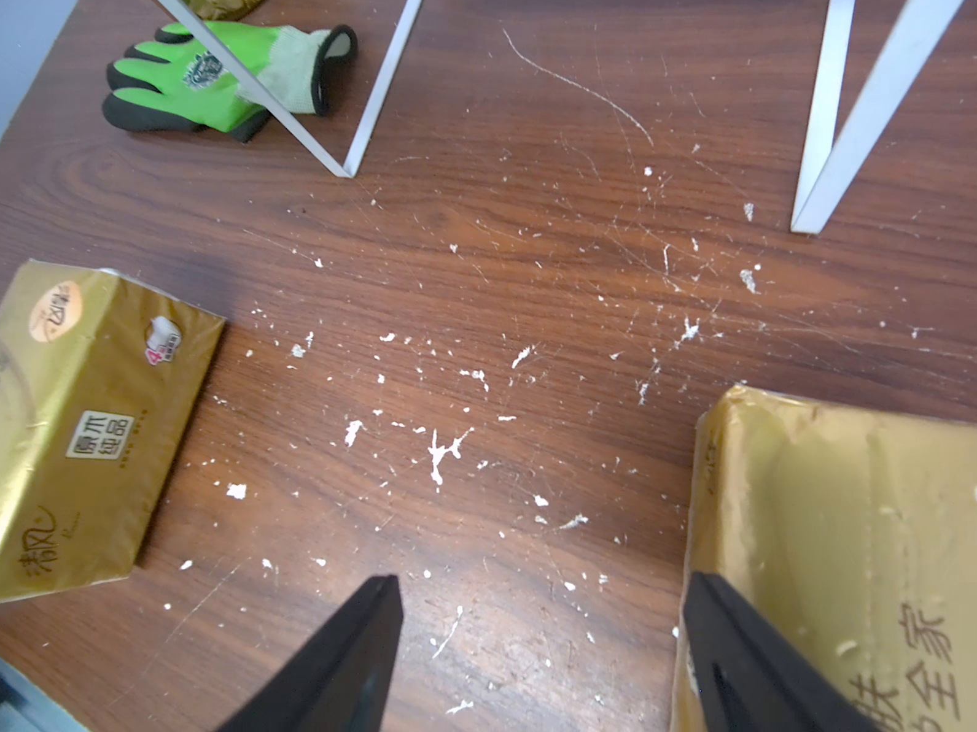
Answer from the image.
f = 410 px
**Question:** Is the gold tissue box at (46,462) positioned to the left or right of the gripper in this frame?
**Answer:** left

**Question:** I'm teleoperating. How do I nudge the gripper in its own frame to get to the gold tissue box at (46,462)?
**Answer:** left by 251 millimeters, down by 47 millimeters and forward by 104 millimeters

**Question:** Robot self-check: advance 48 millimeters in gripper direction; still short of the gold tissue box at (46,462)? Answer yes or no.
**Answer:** yes

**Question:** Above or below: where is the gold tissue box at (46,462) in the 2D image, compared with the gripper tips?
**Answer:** above

